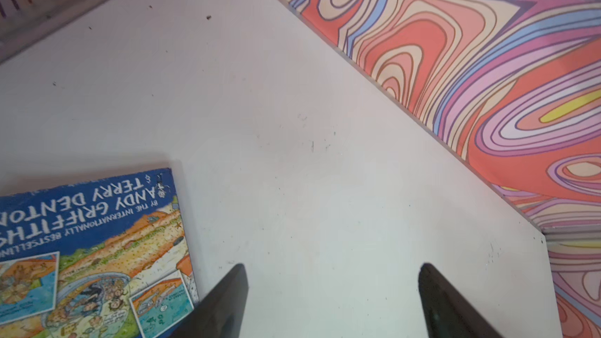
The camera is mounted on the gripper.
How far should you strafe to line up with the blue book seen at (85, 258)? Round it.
It's 20 cm to the left.
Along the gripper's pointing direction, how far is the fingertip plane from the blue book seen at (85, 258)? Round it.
Roughly 7 cm ahead of the tips.
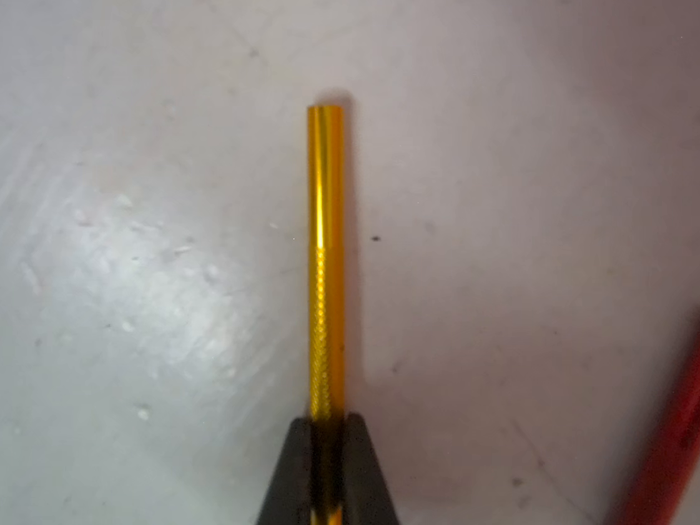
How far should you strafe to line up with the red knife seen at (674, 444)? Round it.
It's 7 cm to the right.
